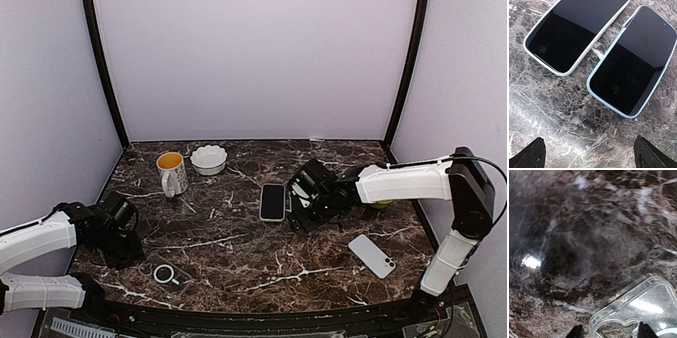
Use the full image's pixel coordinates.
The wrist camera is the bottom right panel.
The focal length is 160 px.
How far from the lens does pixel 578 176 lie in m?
0.09

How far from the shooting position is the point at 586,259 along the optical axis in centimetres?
10.7

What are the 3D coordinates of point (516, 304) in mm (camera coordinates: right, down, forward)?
(-60, 40, 112)

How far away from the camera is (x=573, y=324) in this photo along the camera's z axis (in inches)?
4.77

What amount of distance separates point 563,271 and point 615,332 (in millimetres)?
72

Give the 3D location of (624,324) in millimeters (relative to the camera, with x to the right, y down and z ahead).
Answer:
(26, 61, 126)

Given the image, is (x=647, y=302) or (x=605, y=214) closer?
(x=605, y=214)

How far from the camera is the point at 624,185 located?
9.6 centimetres

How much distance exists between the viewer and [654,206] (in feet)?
0.33

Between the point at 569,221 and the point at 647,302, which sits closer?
the point at 569,221

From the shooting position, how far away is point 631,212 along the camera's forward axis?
102 millimetres

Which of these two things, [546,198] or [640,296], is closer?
[546,198]

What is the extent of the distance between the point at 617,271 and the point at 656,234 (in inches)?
1.52

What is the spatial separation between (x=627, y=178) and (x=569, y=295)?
0.298 feet

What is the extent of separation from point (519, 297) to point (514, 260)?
29 millimetres

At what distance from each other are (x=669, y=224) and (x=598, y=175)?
0.06 metres

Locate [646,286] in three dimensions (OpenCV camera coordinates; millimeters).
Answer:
(41, 26, 118)

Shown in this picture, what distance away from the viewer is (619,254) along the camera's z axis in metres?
0.11

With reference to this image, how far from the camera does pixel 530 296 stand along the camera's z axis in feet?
0.36

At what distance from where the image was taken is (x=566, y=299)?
11.4 centimetres
